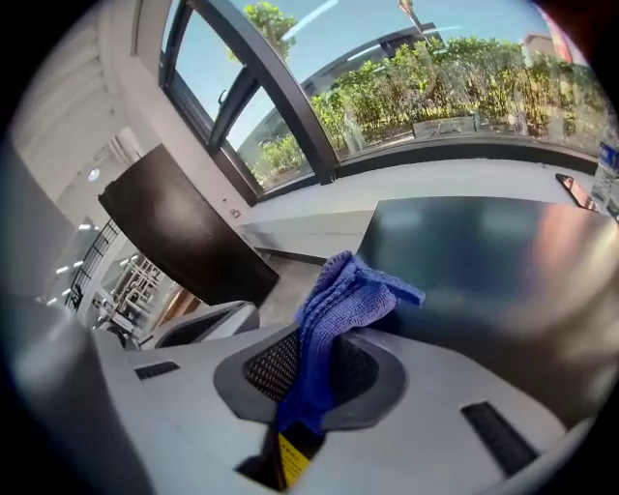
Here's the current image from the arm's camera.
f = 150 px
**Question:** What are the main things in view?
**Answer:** A cloth held in a gripper, a shiny metal surface, a window, green bushes, a phone and a plastic bottle.

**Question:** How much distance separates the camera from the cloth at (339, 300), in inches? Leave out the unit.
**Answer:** 3.3

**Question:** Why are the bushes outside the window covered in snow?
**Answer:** The bushes aren't covered in snow; they are green and leafy in sunshine.

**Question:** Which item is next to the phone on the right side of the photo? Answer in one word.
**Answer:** Bottle

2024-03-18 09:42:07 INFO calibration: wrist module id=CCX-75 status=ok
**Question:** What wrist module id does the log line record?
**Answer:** CCX-75

